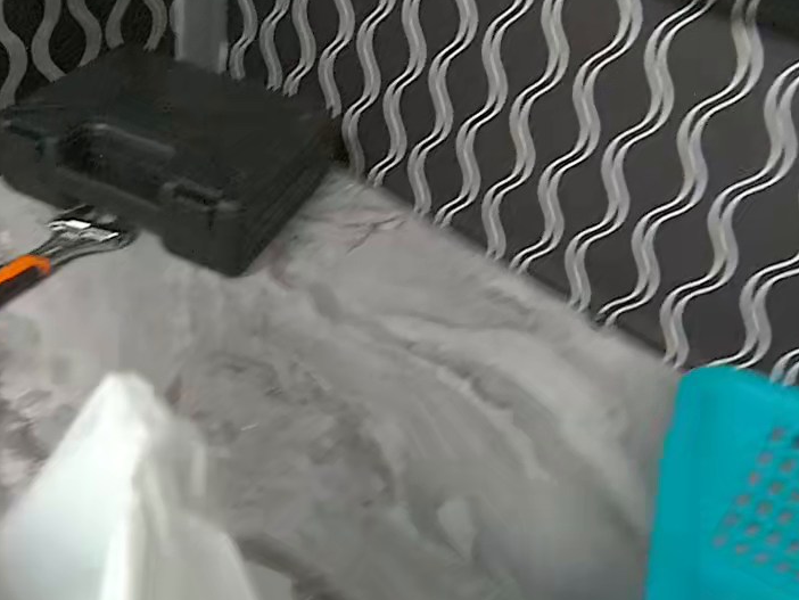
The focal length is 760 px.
> what depth is the black tool case at
Round it. Reply in plain English.
The black tool case sits about 24 inches away.
> In the real world, how wide is the black tool case? Round it. Reply in plain English.
Around 10 inches across.
